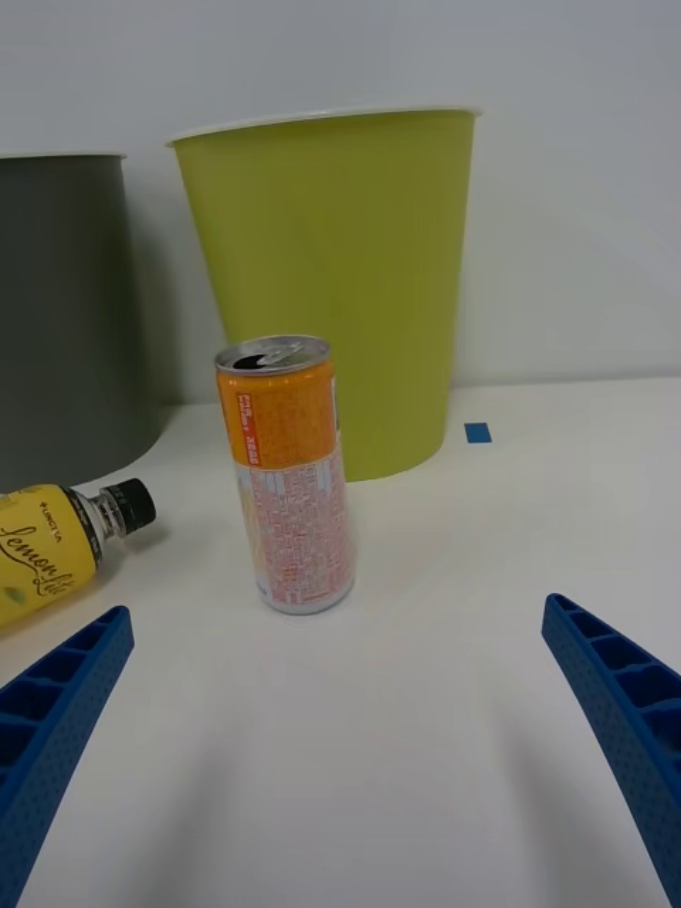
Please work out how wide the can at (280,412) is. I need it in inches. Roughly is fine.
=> 2 in.
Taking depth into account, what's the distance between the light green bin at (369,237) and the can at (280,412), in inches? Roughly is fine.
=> 6 in.
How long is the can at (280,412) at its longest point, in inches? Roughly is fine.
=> 5 in.
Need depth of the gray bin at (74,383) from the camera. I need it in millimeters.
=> 413 mm.
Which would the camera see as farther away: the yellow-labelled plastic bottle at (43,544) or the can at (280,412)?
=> The yellow-labelled plastic bottle.
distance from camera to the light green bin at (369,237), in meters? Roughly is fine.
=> 0.32 m.
